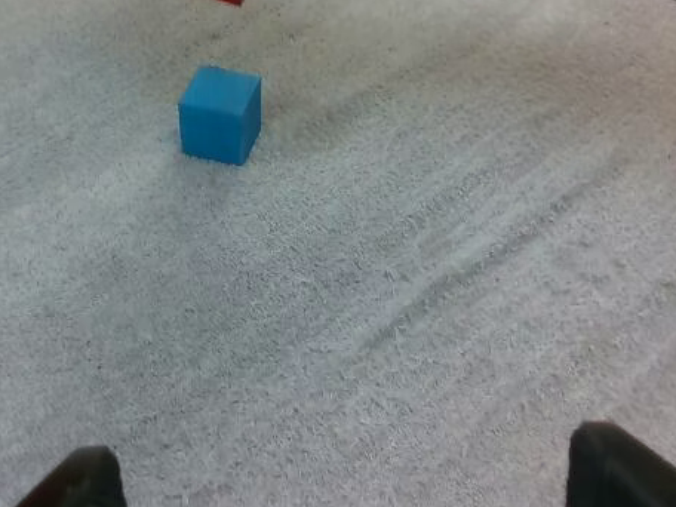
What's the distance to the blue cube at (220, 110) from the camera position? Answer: About 517 mm.
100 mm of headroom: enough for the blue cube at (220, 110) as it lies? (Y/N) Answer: Y
